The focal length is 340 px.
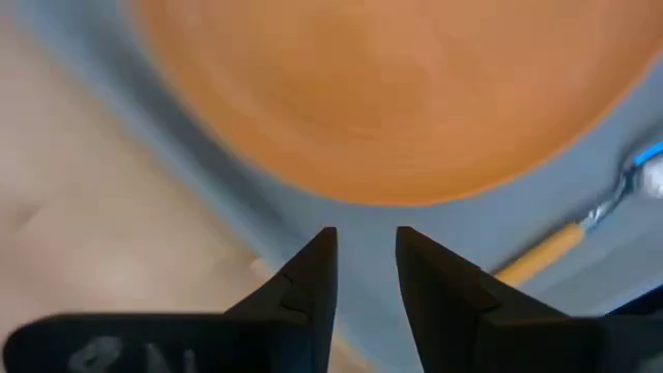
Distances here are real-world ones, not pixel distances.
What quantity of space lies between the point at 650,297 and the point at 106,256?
0.37 metres

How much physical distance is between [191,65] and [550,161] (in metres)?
0.22

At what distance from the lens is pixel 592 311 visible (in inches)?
9.57

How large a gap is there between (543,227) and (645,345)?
213 mm

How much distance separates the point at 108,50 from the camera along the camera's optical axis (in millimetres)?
177

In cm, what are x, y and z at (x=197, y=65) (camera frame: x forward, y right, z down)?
(18.0, -7.0, -6.5)

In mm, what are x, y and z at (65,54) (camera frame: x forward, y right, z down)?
(177, -140, -71)

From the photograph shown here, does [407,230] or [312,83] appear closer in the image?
[407,230]

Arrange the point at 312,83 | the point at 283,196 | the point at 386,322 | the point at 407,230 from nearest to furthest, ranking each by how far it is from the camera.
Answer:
the point at 407,230 → the point at 312,83 → the point at 283,196 → the point at 386,322

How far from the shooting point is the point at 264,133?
195mm

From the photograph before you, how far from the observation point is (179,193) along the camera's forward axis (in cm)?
20.6

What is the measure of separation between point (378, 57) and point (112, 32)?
14.1 cm

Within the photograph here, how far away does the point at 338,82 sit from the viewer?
0.19 metres

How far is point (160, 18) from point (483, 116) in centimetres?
18.3

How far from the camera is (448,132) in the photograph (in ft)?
0.64

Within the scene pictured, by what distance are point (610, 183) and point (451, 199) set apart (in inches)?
3.95

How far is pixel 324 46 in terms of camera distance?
0.590 ft

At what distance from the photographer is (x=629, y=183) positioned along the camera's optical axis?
0.683 ft

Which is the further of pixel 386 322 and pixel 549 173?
pixel 386 322

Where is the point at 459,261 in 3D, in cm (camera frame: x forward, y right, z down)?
(8.1, 3.2, 1.8)

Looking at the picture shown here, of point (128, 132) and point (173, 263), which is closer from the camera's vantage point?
point (128, 132)

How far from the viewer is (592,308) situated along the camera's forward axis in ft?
0.79

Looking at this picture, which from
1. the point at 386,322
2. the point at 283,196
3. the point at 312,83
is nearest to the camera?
the point at 312,83
